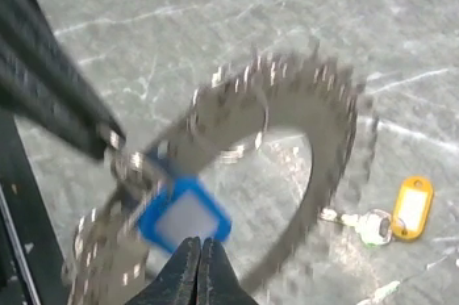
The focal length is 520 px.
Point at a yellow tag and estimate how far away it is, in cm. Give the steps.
Position in the image: (414, 196)
Edges: (396, 203), (428, 212)
Size in the image = sqrt((428 - 396)^2 + (212 - 203)^2) = 33 px
Physical size: about 2.2 cm
Distance = focal length * physical size / size in the image = 520 * 2.2 / 33 = 34.7 cm
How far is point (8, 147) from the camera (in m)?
0.475
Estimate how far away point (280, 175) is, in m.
0.399
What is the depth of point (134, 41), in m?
0.483
